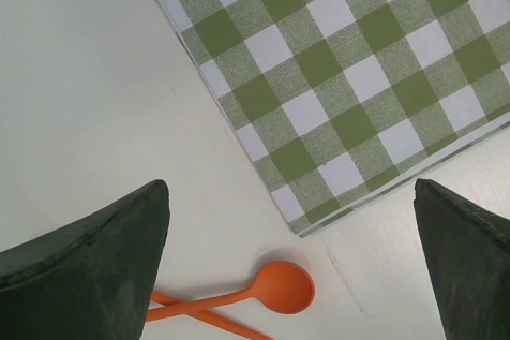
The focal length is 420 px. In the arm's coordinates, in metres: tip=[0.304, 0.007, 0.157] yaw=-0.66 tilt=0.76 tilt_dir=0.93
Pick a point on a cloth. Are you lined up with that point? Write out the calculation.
Cloth: pixel (369, 26)
Spot straight below the gripper: (297, 140)
Error right in the picture ≈ 0.049 m
Error up in the picture ≈ 0.079 m
Picture right, in the arm's axes = (cos(yaw), sin(yaw)) = (cos(-0.66), sin(-0.66)) = (0.790, -0.613)
Picture up, in the arm's axes = (-sin(yaw), cos(yaw)) = (0.613, 0.790)
Move = error right × picture right + error up × picture up = 0.049 × (0.790, -0.613) + 0.079 × (0.613, 0.790) = (0.087, 0.032) m
New position = tip + move = (0.304, 0.007) + (0.087, 0.032) = (0.391, 0.039) m
Length of the move = √(0.087² + 0.032²) = 0.093 m
Lined up (within 0.02 m)? 0.093 ≥ 0.02, so no
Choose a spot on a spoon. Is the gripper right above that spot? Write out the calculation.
Spoon: pixel (283, 285)
Spot straight below the gripper: (297, 140)
Error right in the picture ≈ -0.011 m
Error up in the picture ≈ -0.105 m
Picture right, in the arm's axes = (cos(yaw), sin(yaw)) = (cos(-0.66), sin(-0.66)) = (0.790, -0.613)
Picture up, in the arm's axes = (-sin(yaw), cos(yaw)) = (0.613, 0.790)
Move = error right × picture right + error up × picture up = -0.011 × (0.790, -0.613) + (-0.105) × (0.613, 0.790) = (-0.073, -0.076) m
New position = tip + move = (0.304, 0.007) + (-0.073, -0.076) = (0.231, -0.069) m
Length of the move = √((-0.073)² + (-0.076)²) = 0.105 m
Lined up (within 0.02 m)? 0.105 ≥ 0.02, so no
